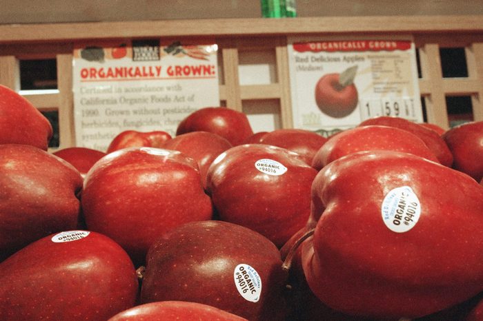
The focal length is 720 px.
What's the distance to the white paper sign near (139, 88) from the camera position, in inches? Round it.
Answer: 31
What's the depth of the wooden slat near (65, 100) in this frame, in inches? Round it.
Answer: 30
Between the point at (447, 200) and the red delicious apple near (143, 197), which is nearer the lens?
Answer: point at (447, 200)
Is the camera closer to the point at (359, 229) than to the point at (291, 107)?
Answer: yep
